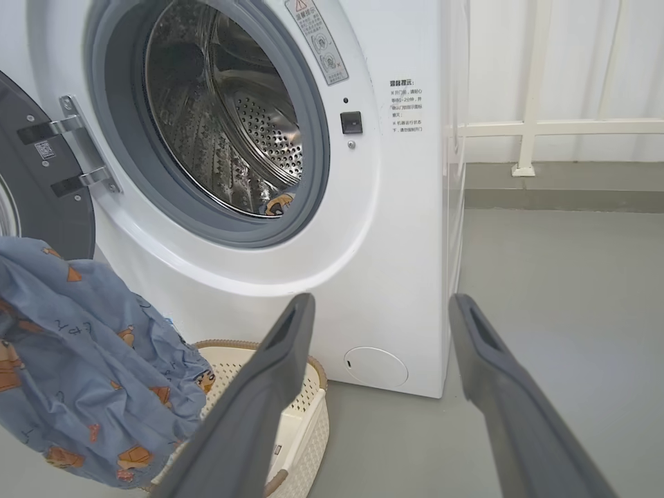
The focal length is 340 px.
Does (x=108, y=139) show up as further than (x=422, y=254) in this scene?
Yes

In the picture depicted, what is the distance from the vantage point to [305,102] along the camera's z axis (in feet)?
1.11

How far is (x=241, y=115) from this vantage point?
734 millimetres

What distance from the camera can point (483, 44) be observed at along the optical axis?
85.7cm

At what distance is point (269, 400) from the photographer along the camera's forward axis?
6.6 centimetres

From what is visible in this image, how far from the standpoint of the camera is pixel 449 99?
11.80 inches

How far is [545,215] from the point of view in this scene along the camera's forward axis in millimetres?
936

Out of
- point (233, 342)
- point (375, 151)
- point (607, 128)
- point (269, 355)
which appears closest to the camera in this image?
point (269, 355)

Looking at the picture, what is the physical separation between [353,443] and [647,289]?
2.163ft

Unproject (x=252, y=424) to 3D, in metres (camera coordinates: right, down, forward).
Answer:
(-0.014, 0.030, 0.059)

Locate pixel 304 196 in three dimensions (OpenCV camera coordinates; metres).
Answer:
(-0.031, -0.060, 0.400)

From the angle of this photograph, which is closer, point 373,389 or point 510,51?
point 373,389

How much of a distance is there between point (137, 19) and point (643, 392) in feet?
2.75

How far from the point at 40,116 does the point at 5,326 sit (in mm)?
298

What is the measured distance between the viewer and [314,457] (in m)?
0.43

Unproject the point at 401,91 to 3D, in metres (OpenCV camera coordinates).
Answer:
(0.059, -0.134, 0.283)

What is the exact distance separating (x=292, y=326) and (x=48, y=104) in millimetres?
545

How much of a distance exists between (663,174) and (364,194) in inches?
41.52

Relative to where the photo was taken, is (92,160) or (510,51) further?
(510,51)

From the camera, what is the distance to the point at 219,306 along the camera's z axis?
0.57 meters

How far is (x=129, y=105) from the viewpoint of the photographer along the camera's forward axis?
46.6 centimetres

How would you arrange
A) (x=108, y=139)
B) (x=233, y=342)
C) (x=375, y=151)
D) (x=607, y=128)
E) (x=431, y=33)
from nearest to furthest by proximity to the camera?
1. (x=431, y=33)
2. (x=375, y=151)
3. (x=108, y=139)
4. (x=233, y=342)
5. (x=607, y=128)

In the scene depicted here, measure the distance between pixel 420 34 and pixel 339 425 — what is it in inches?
20.62
